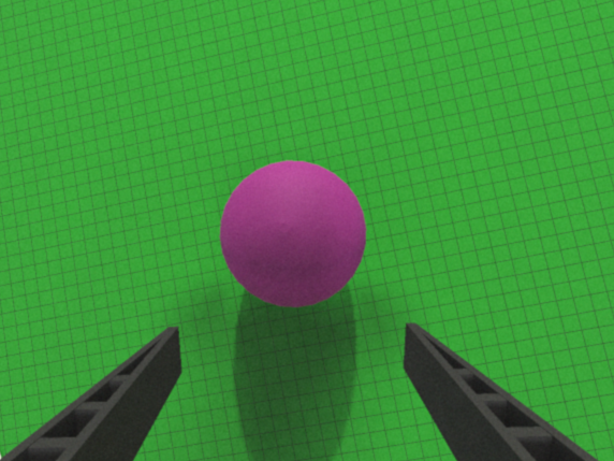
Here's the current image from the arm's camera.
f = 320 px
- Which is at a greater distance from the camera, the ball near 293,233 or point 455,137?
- point 455,137
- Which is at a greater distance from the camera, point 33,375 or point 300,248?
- point 33,375
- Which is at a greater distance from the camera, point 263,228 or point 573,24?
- point 573,24
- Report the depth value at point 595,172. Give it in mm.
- The camera is 176mm from point 595,172.
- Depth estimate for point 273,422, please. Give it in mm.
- Roughly 174mm from the viewpoint.
